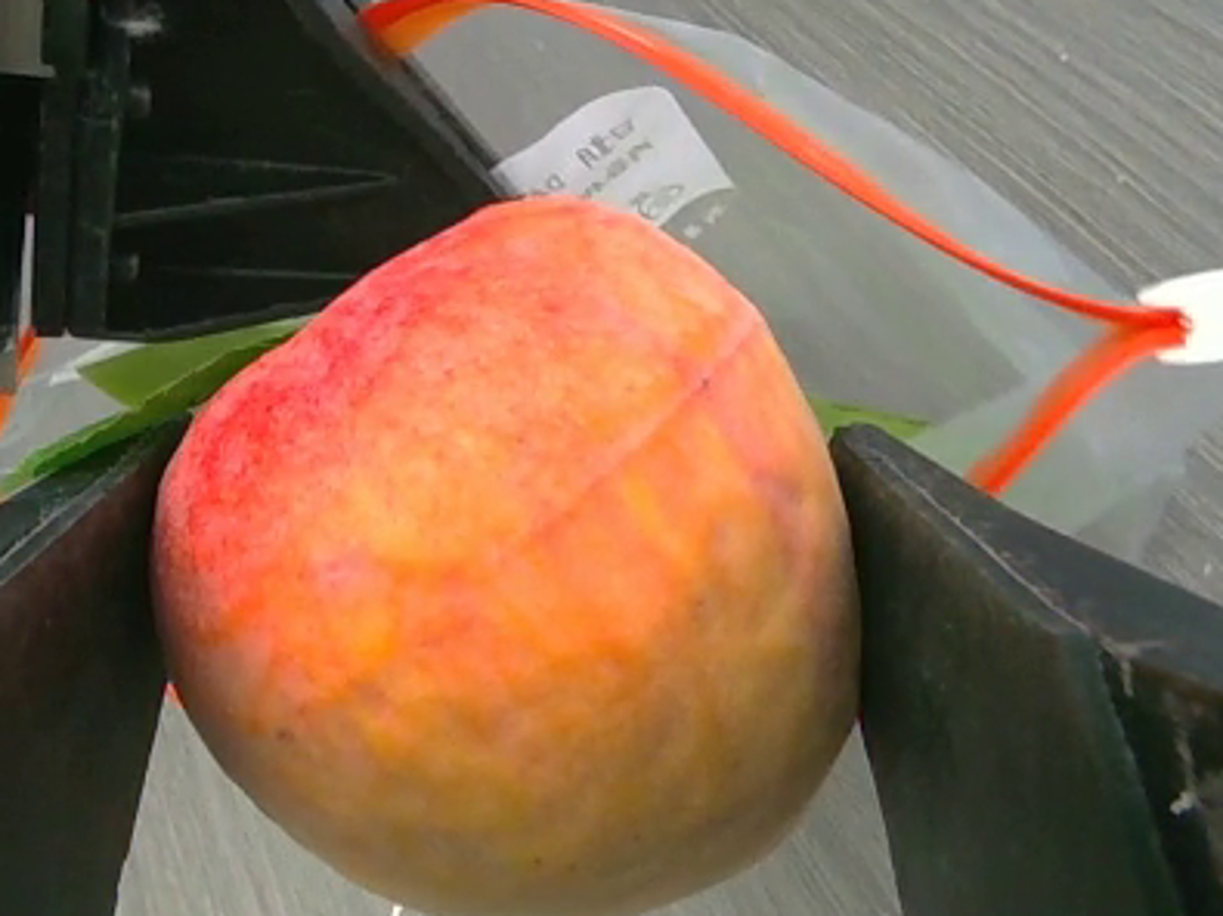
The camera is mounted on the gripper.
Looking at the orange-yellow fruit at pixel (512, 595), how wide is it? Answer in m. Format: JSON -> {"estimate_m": 0.064}
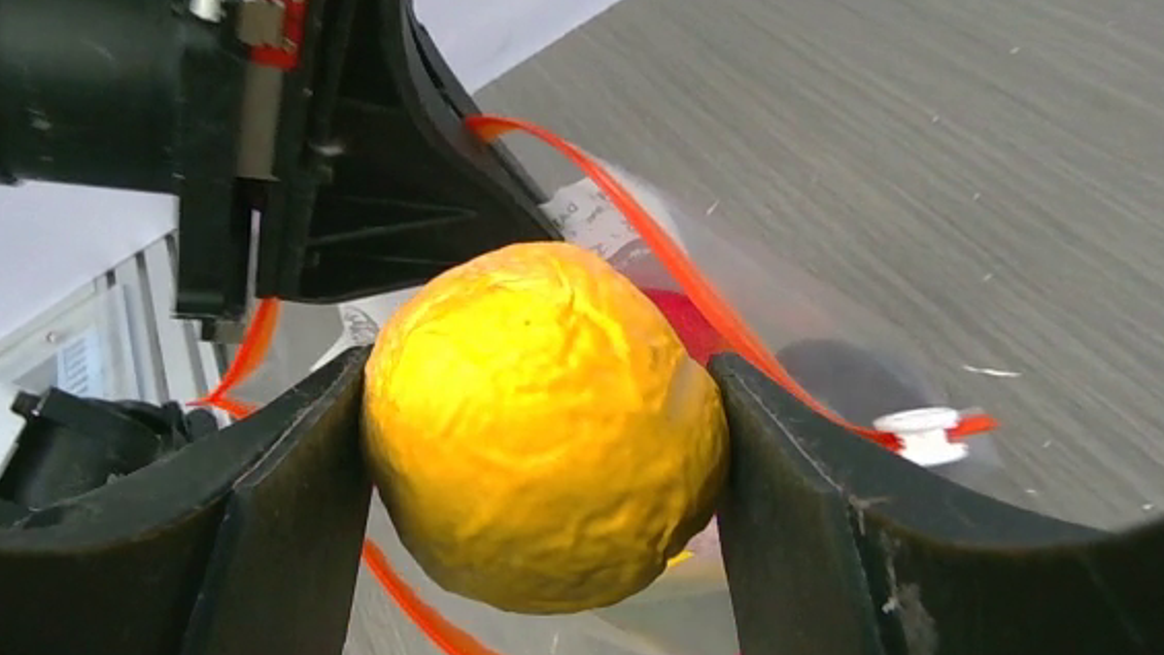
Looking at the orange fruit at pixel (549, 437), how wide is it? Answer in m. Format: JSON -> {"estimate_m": 0.048}
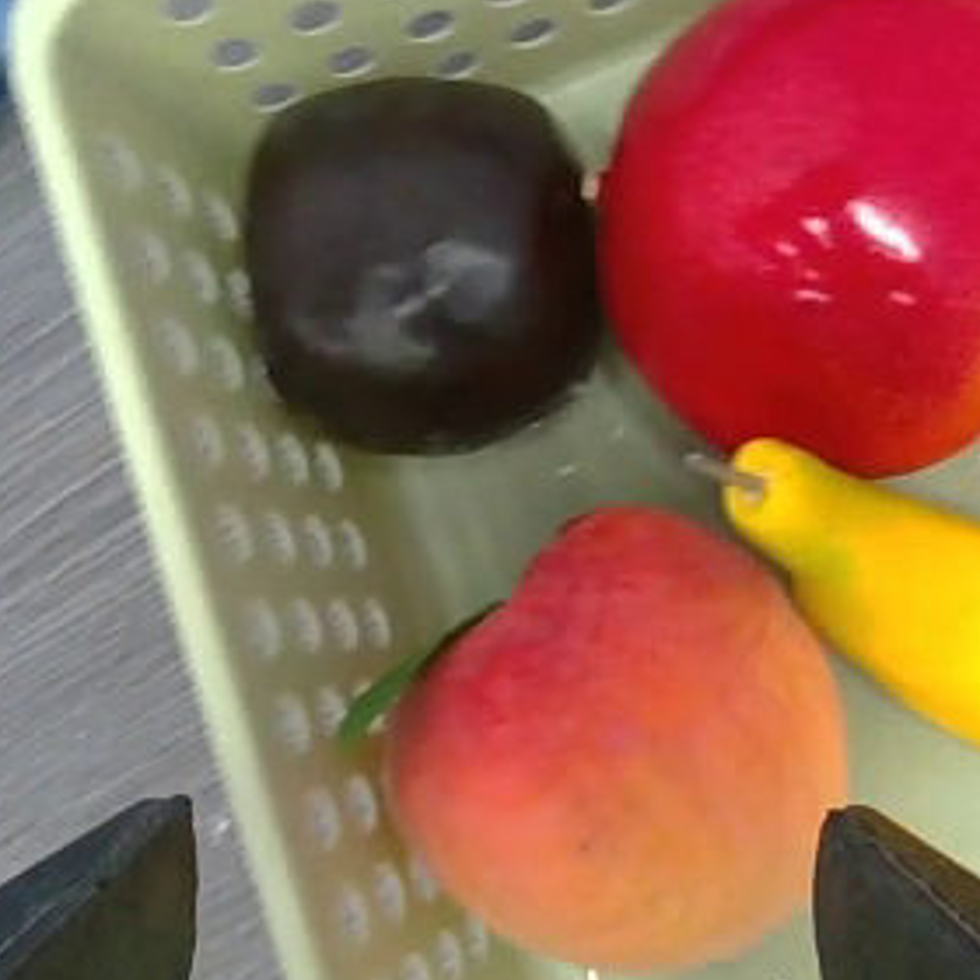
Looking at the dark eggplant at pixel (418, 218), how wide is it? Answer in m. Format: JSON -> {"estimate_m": 0.052}
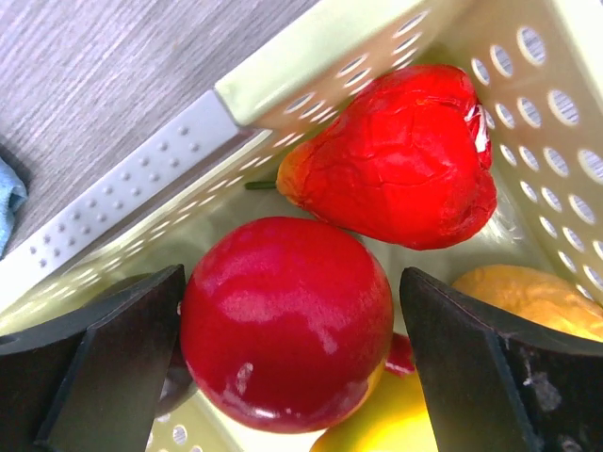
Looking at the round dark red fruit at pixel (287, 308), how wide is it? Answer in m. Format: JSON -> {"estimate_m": 0.068}
